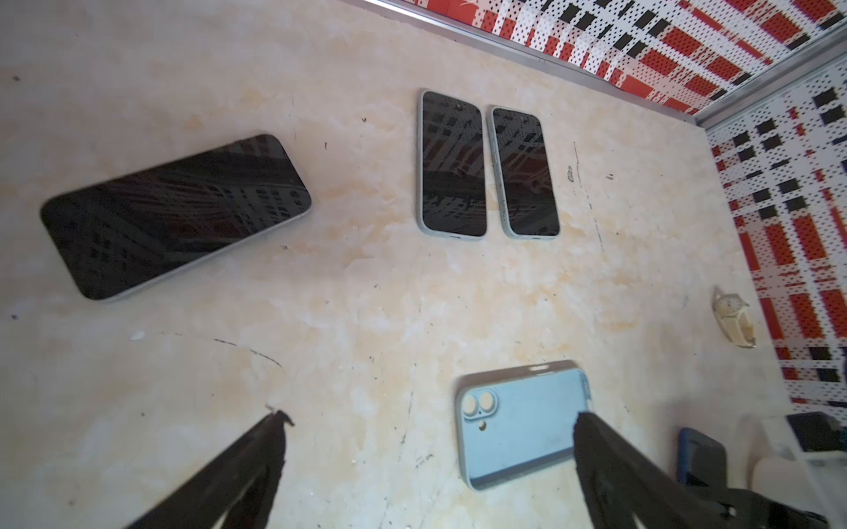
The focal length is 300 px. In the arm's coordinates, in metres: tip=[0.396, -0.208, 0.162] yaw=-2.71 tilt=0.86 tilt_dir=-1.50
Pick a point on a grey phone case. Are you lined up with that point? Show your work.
Grey phone case: pixel (516, 437)
Going straight down, the gripper lands at: (352, 395)
Error right in the image ≈ 0.147 m
Error up in the image ≈ -0.038 m
Image right, in the arm's axes = (cos(yaw), sin(yaw)) = (cos(-2.71), sin(-2.71)) = (-0.908, -0.418)
Image up, in the arm's axes = (-sin(yaw), cos(yaw)) = (0.418, -0.908)
Move = error right · image right + error up · image up = 0.147 · (-0.908, -0.418) + (-0.038) · (0.418, -0.908) = (-0.149, -0.027) m
Goal = tip + move = (0.396, -0.208) + (-0.149, -0.027) = (0.247, -0.235) m
Length of the move = √((-0.149)² + (-0.027)²) = 0.151 m
Lined up (within 0.02 m)? 0.151 ≥ 0.02, so no
